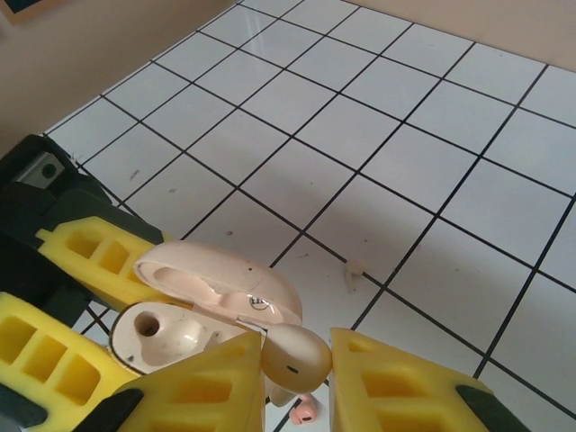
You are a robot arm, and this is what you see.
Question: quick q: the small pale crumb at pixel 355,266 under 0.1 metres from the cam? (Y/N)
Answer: N.

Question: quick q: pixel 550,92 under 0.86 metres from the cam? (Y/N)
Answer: Y.

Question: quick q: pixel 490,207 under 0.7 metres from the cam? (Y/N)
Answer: Y.

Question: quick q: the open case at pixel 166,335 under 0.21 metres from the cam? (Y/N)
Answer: Y.

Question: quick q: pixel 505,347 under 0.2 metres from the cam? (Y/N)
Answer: N.

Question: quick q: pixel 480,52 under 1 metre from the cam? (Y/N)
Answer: Y.

